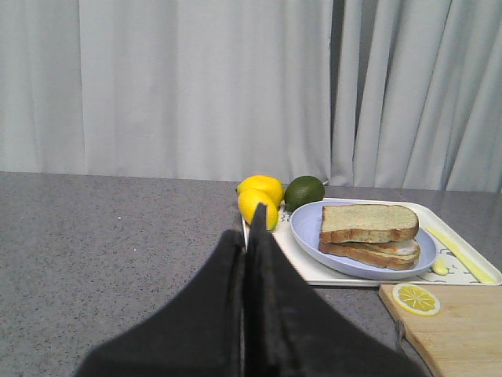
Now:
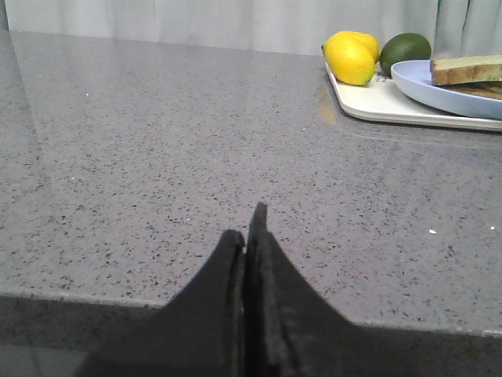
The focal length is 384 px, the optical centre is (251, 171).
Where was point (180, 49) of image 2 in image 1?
[109, 183]
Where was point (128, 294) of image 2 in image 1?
out of view
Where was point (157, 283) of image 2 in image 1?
out of view
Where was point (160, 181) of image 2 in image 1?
out of view
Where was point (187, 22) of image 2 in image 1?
[116, 157]
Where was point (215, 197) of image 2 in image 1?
out of view
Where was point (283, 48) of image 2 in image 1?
[205, 175]
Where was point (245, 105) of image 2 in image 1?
[166, 272]
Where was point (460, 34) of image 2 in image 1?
[351, 162]
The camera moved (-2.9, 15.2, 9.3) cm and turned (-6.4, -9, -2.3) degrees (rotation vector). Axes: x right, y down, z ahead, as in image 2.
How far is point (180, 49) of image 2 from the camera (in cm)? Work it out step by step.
Same point in image 1: (109, 183)
Lens distortion: small
With the camera's turn undone = (109, 183) rotated by (6.4, 9, 2.3) degrees = (174, 136)
Shift in y = 136 - 49 = 87 px
Pixels from centre = 136 - 171 = -35 px
Depth = (focal length * move down - pixels from centre * move ahead) / shift = (384 * 15.2 - (-35) * 9.3) / 87 = (5836.8 - (-325.5)) / 87 = 6162.3 / 87 = 70.8 cm
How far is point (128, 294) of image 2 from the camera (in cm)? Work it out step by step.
Same point in image 1: out of view, so can't triangulate
Estimated depth ≈ 19.0 cm
